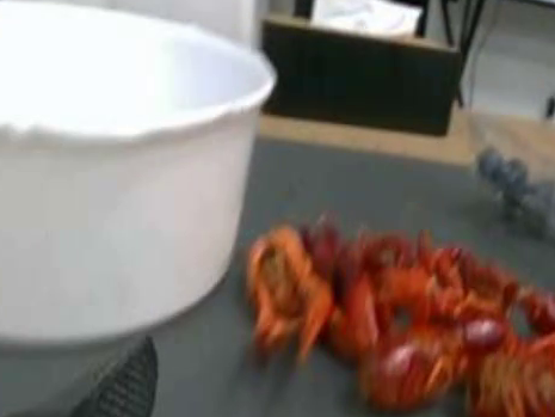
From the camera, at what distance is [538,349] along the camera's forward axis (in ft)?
0.961

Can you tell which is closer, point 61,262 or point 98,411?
point 98,411

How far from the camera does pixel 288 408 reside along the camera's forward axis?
0.277m

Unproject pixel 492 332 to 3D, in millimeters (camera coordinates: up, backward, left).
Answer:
(-49, -290, -112)

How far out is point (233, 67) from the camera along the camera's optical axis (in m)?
0.406

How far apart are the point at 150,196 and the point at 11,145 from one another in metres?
0.058

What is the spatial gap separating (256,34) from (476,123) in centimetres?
30.7

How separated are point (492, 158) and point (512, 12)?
98.66 inches

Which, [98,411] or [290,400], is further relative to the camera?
[290,400]

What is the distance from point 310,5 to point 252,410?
0.734m

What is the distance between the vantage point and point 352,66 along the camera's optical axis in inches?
25.70

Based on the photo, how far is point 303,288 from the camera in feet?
1.038

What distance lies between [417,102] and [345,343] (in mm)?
413

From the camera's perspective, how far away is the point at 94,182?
0.858 ft

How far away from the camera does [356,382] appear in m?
0.293

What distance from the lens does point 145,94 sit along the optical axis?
0.443m

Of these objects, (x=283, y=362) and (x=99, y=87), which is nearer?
(x=283, y=362)

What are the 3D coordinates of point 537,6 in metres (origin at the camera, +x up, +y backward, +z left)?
(0.651, -2.457, -1.119)

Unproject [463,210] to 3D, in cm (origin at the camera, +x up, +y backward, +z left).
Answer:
(-0.2, -49.7, -16.3)

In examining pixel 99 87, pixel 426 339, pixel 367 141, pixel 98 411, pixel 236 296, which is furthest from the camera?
pixel 367 141

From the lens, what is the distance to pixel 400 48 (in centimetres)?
64.8

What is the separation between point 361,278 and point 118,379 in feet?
0.732

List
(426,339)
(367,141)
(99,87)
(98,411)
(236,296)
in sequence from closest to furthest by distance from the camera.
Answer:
(98,411) → (426,339) → (236,296) → (99,87) → (367,141)
